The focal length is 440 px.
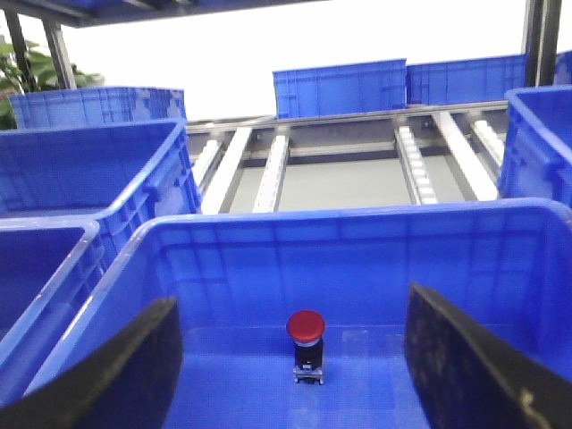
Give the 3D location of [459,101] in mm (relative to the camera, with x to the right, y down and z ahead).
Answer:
(599, -365, 1548)

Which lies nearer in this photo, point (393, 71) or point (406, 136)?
point (406, 136)

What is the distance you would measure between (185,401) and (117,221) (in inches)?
8.28

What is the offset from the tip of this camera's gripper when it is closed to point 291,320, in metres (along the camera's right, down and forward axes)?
(0.002, 0.082, 0.317)

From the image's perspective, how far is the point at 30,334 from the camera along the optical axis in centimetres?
36.3

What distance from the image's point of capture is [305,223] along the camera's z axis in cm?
44.4

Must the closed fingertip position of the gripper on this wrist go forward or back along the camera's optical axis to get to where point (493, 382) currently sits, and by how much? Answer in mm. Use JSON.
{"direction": "back", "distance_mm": 44}

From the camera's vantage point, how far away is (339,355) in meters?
0.479

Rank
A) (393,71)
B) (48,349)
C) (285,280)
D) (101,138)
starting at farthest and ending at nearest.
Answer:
(393,71) → (101,138) → (285,280) → (48,349)

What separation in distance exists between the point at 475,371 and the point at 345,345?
42.9cm

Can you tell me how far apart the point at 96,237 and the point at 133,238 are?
0.157 ft

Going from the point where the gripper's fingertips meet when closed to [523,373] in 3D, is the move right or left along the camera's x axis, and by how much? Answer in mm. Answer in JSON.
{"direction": "right", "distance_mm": 39}

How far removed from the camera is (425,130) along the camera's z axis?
100.2 centimetres

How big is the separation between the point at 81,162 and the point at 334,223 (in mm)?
551

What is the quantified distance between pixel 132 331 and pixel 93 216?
43.2cm

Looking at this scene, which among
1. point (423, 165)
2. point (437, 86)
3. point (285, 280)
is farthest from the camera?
point (437, 86)

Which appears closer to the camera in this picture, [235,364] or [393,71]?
[235,364]

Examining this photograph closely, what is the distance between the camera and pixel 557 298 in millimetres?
404

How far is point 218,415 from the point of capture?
1.432 feet

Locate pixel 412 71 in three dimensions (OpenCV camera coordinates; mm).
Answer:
(423, -458, 1512)

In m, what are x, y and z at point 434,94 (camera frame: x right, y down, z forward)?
(0.510, -0.389, 1.542)

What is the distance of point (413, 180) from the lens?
2.604 ft

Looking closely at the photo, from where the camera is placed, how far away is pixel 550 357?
16.60 inches

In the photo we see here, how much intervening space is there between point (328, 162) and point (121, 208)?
619mm

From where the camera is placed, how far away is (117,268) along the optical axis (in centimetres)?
40.5

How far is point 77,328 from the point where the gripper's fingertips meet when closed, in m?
0.289
